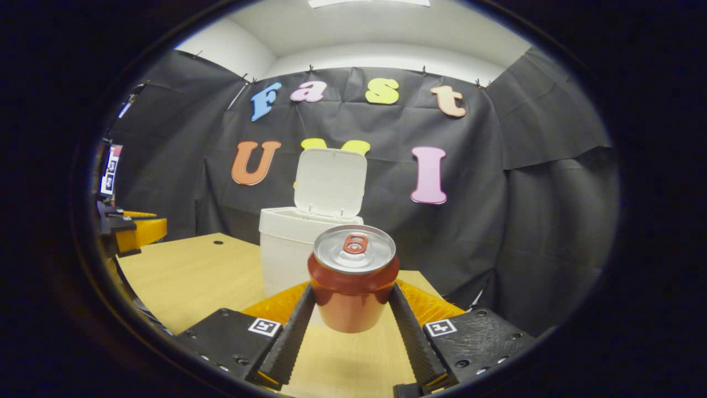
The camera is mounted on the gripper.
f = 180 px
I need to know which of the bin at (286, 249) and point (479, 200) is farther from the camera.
Point (479, 200).

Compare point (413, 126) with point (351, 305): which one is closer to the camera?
Point (351, 305).

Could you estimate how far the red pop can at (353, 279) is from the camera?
About 0.095 m.

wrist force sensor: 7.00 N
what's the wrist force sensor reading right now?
7.00 N

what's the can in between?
the gripper's two fingers

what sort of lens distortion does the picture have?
strong fisheye, with black around the edges

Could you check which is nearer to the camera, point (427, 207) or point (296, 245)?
Point (296, 245).

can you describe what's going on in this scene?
a gripper is holding a red drink can above a light wooden table, with a white bin with its lid open just behind it. black cloth hangs across the back, decorated with big colourful letters. part of another gripper with orange fingers shows at the left edge.

